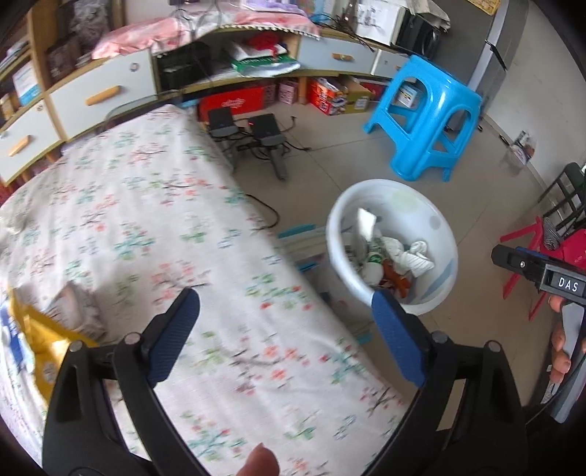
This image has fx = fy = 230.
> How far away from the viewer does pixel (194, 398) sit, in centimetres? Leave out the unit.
13.0
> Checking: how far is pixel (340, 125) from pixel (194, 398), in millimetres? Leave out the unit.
1073
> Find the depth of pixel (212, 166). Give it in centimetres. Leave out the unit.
26.2
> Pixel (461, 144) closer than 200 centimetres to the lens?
yes
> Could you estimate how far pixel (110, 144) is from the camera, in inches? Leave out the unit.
10.6
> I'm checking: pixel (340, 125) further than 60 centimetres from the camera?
yes
